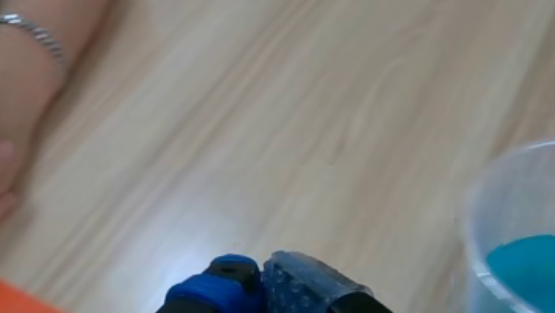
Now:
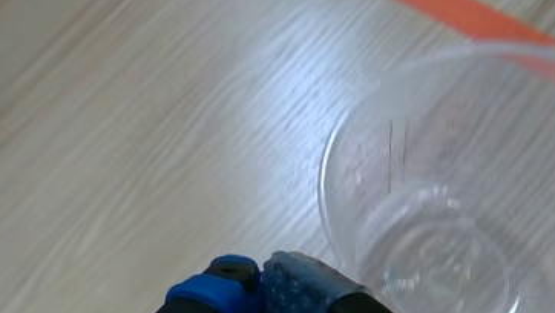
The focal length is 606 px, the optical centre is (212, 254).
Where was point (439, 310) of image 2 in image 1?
out of view
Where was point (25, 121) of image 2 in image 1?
out of view
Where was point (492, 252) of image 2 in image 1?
out of view
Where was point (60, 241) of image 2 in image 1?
out of view
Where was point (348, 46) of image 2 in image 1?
out of view
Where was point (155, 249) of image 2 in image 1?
out of view
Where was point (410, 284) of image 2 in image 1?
out of view
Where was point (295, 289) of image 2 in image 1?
on the gripper
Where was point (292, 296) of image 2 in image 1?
on the gripper
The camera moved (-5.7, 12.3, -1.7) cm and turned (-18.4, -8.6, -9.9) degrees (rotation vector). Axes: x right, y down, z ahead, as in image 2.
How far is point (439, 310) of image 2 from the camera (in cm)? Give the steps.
Match in image 1: out of view, so can't triangulate
Depth by eye ≈ 24.0 cm
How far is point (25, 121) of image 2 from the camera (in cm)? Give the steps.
Match in image 1: out of view, so can't triangulate
Depth by eye ≈ 32.6 cm
